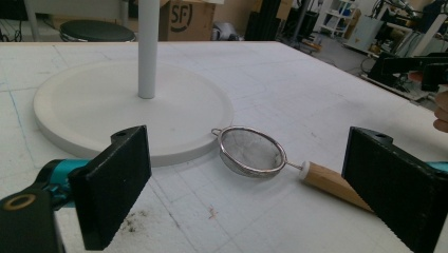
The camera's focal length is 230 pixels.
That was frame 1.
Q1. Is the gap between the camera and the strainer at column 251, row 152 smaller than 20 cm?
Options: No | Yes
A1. No

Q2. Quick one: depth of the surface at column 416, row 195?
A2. 6 cm

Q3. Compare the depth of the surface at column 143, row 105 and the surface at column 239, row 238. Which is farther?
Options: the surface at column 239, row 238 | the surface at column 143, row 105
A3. the surface at column 143, row 105

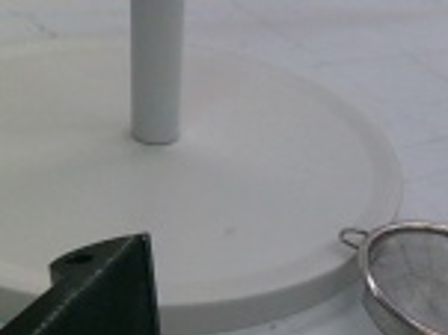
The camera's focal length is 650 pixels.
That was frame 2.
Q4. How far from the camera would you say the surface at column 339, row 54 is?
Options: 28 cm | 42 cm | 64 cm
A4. 42 cm

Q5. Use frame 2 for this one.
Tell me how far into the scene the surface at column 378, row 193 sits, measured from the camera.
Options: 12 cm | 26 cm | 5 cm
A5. 26 cm

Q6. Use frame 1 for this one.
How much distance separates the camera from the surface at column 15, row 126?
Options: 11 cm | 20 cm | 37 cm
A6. 20 cm

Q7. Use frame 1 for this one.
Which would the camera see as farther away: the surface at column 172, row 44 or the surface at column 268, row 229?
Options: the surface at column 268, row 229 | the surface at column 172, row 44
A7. the surface at column 172, row 44

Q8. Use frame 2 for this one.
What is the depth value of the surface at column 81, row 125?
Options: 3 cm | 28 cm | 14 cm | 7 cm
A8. 28 cm

